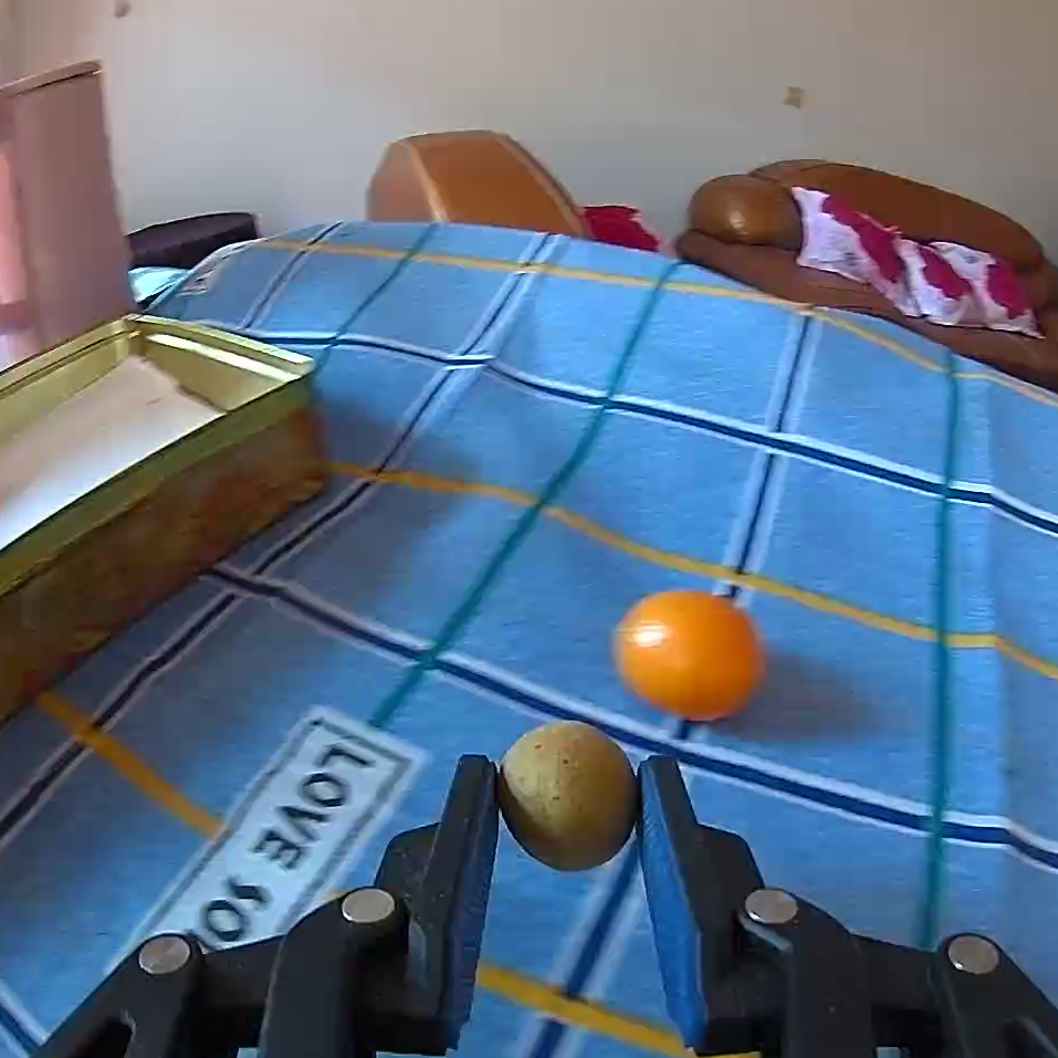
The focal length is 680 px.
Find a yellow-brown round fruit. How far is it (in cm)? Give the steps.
Pixel: (567, 799)
Edges: (568, 722), (568, 870)
Apparent size = 870 − 722 = 148 px
Real size ≈ 2.6 cm
Depth = focal length × real size / apparent size = 680 × 2.6 / 148 = 11.9 cm
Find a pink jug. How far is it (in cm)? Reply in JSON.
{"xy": [28, 261], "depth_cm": 30.0}
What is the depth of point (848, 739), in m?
0.187
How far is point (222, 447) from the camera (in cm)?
21.4
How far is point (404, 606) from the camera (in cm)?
21.8
